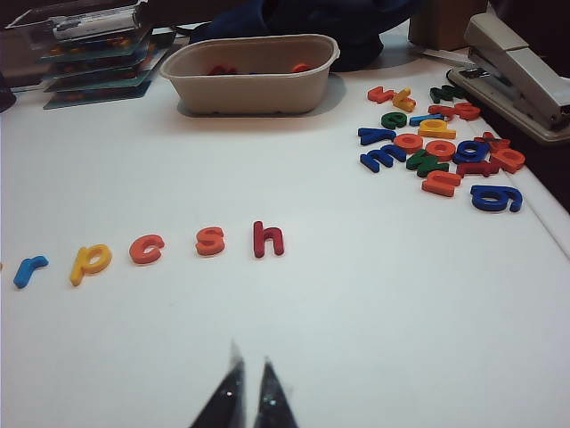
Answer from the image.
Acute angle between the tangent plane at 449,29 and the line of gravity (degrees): 0
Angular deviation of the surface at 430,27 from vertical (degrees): 2
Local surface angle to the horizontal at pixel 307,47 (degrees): 74
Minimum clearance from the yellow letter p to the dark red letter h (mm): 101
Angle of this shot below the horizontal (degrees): 40
